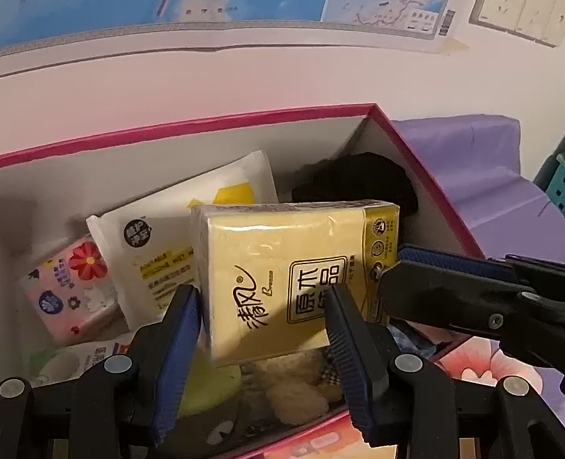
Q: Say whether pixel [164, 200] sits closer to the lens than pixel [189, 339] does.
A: Nope.
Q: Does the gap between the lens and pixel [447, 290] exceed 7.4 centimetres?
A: Yep.
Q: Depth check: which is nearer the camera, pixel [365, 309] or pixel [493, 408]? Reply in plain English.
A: Pixel [493, 408] is closer.
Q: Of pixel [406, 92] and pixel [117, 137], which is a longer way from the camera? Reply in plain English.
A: Pixel [406, 92] lies farther out.
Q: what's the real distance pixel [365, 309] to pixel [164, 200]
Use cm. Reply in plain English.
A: I get 13.6 centimetres.
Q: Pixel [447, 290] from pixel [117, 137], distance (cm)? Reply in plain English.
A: The distance is about 17.9 centimetres.
